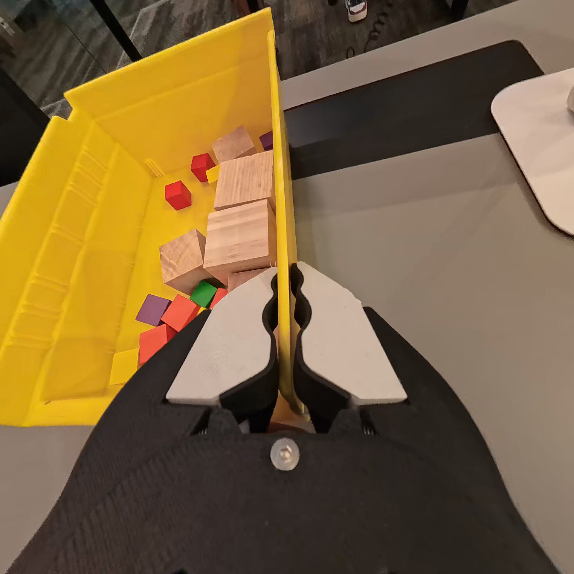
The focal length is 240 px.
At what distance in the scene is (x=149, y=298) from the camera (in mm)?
208

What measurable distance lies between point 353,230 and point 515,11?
0.312m

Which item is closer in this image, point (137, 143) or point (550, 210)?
point (550, 210)

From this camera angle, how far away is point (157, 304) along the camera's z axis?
204 mm

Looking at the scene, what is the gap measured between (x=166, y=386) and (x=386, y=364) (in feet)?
0.208

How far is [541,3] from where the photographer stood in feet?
0.827

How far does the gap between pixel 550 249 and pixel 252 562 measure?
0.782ft

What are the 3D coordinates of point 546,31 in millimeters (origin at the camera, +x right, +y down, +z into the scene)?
(255, -252, 237)

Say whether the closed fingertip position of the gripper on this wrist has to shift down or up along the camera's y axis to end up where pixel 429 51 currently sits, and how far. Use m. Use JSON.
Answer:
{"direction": "up", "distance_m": 0.256}

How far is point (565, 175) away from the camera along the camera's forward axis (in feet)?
0.586

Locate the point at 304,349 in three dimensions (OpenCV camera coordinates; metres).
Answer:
(0.005, 0.020, 0.077)

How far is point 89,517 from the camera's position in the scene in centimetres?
4.1

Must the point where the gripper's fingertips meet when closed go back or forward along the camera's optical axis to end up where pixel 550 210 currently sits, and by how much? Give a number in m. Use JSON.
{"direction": "forward", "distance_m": 0.030}

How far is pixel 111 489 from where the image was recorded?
46mm

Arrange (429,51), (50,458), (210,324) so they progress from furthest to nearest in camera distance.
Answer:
1. (429,51)
2. (50,458)
3. (210,324)

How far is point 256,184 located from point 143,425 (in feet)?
0.574

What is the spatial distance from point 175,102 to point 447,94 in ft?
0.895

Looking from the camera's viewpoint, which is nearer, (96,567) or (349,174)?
(96,567)

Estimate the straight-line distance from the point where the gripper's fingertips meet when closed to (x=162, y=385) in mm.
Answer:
92

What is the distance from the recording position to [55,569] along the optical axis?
36 mm

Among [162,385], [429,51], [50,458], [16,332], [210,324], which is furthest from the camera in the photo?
[429,51]

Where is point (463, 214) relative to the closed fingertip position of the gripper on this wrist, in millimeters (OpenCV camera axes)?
(141, -48, 50)

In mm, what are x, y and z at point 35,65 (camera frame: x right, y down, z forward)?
(-3155, -2784, 3020)

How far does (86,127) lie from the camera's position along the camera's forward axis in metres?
0.241

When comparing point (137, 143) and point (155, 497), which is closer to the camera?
point (155, 497)

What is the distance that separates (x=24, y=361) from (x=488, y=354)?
31.6 centimetres

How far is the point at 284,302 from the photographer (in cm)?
10.8
